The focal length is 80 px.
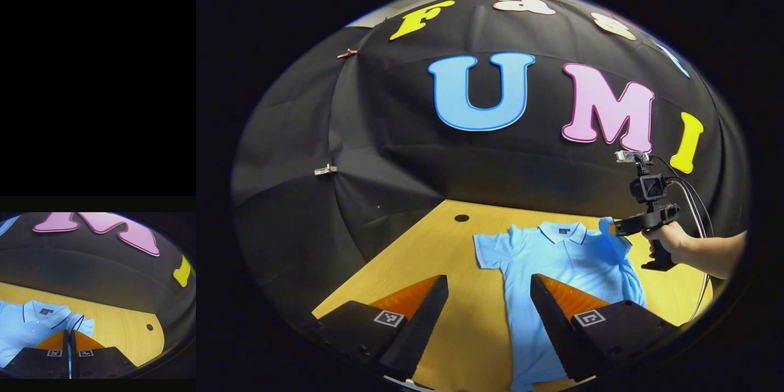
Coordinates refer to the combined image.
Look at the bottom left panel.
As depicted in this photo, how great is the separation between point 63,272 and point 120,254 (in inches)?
8.20

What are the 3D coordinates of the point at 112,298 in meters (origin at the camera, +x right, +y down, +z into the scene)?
(0.069, 0.024, 0.385)

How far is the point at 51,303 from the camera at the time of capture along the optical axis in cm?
29.0

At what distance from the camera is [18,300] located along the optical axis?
0.215 metres

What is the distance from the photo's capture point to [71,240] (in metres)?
0.169

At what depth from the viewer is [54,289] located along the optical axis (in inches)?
12.94

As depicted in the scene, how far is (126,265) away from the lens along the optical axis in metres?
0.244

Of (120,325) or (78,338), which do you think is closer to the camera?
(78,338)

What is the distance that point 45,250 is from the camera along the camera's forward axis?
0.178m

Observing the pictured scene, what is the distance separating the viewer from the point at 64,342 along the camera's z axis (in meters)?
0.083

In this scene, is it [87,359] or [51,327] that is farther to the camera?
[51,327]

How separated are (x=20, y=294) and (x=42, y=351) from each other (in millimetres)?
371

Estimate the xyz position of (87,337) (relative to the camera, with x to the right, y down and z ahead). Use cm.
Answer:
(-1.1, 7.4, 10.8)

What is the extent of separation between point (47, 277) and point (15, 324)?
0.769ft

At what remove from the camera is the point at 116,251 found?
0.672 ft

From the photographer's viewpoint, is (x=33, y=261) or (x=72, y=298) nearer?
(x=33, y=261)

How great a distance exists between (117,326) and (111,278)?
21.8 cm
